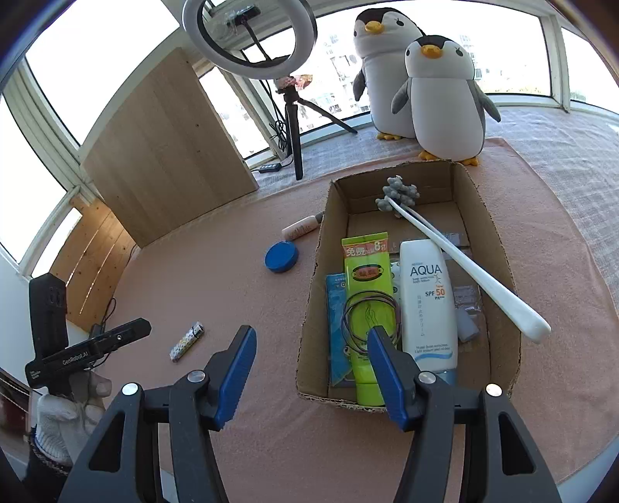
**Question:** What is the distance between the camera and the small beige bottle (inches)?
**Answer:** 14

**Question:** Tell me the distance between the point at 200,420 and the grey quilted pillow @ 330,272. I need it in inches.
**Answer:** No grey quilted pillow in this image.

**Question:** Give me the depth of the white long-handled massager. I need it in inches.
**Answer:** 6

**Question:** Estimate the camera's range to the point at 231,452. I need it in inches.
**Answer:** 8

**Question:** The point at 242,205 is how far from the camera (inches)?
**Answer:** 20

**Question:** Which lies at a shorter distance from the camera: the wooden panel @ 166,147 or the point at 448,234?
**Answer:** point at 448,234

